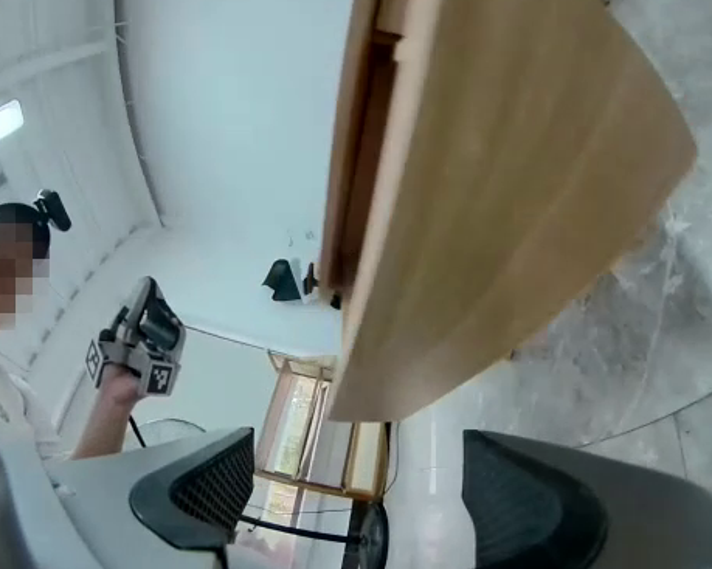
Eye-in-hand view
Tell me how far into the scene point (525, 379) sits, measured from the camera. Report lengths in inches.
16 inches.
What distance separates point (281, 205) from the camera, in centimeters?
206 centimeters.
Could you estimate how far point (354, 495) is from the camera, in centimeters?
86 centimeters.
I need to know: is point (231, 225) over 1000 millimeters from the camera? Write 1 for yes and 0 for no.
1
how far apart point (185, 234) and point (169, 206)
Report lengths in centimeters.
39 centimeters.
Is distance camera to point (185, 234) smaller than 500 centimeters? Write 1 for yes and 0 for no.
1
